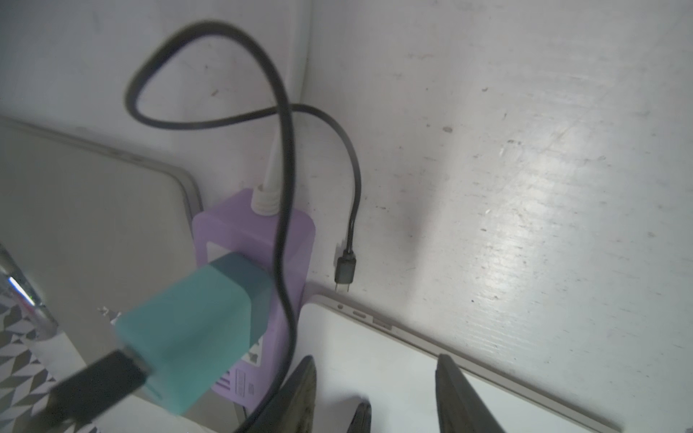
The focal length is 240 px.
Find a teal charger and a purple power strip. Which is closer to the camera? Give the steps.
Teal charger: pixel (193, 329), depth ~ 8.5 cm
Purple power strip: pixel (229, 229), depth ~ 10.7 cm
Depths: 8.5 < 10.7
Answer: teal charger
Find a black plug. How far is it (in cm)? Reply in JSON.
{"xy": [345, 271], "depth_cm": 13.0}
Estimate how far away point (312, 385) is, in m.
0.093
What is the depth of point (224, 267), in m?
0.104
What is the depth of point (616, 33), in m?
0.071
